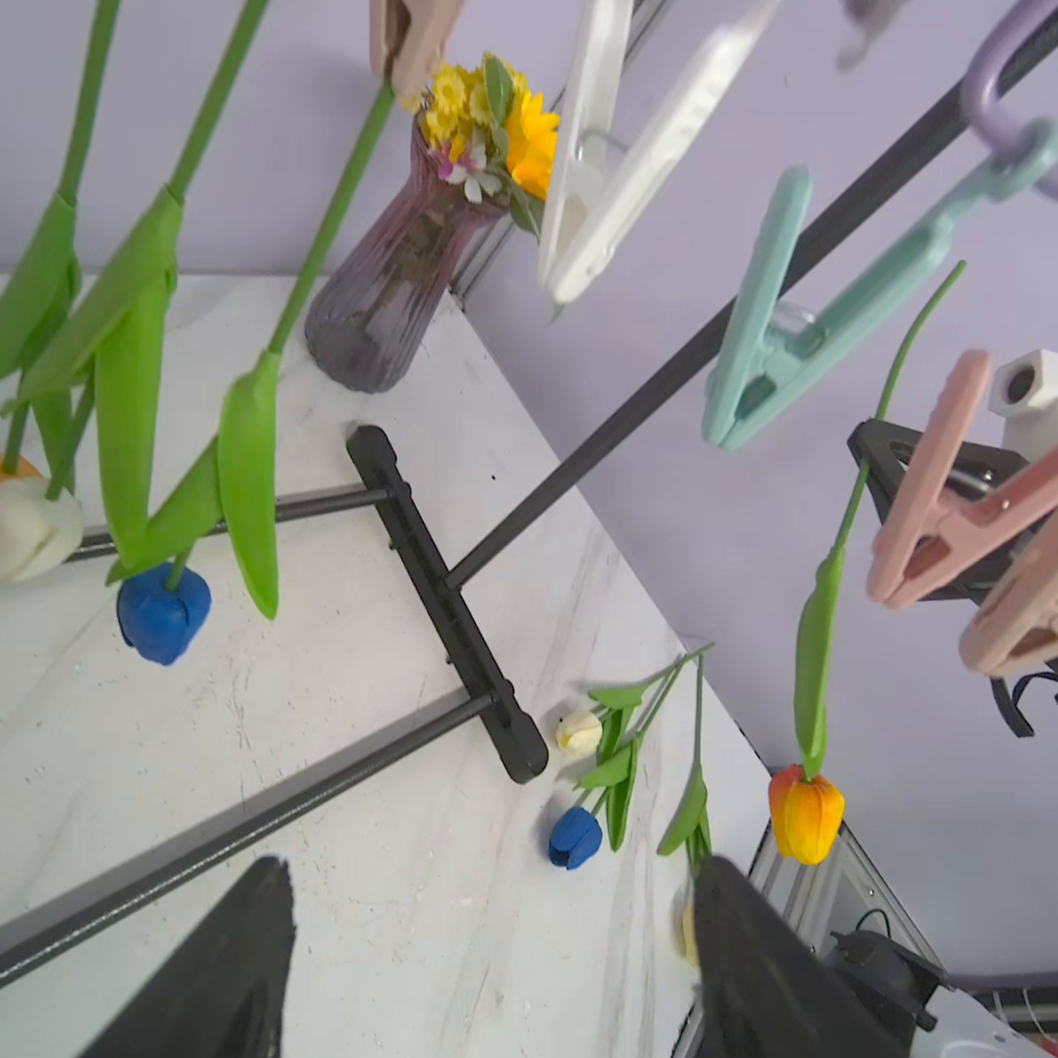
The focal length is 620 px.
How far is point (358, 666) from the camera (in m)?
0.460
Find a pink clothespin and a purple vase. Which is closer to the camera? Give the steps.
Pink clothespin: at (413, 55), depth ~ 14.3 cm
Purple vase: at (370, 314), depth ~ 54.9 cm
Comparison: 14.3 < 54.9
Closer: pink clothespin
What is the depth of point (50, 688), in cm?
34.1
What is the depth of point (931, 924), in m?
0.716
